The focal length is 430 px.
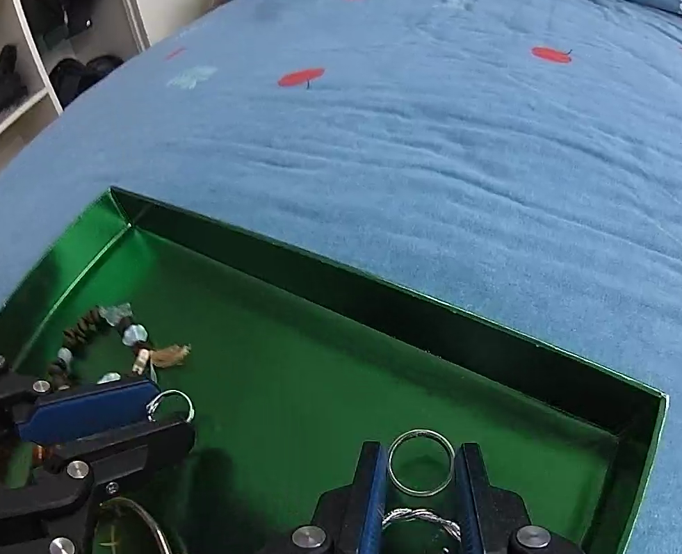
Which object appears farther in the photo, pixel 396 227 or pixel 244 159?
pixel 244 159

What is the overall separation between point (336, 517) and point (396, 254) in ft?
0.446

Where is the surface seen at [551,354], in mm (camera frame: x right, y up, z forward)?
(62, -22, 114)

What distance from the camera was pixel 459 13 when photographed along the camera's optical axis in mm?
501

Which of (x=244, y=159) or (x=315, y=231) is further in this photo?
(x=244, y=159)

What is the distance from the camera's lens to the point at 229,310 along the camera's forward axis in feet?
0.622

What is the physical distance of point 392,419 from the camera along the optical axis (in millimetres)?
141

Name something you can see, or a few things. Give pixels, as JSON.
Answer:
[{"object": "plain ring", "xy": [420, 461]}]

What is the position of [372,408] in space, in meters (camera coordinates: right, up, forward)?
(0.010, -0.046, 0.145)

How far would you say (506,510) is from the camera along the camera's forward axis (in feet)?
0.256

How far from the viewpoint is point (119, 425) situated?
0.458 feet

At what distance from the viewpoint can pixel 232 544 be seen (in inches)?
4.81

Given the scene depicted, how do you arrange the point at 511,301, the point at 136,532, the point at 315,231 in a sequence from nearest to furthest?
the point at 136,532 < the point at 511,301 < the point at 315,231

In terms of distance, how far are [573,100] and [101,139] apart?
1.537ft

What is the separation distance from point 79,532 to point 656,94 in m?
0.493

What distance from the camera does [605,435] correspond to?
0.116 metres

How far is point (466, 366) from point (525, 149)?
0.172 metres

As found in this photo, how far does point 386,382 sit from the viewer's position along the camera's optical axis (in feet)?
0.492
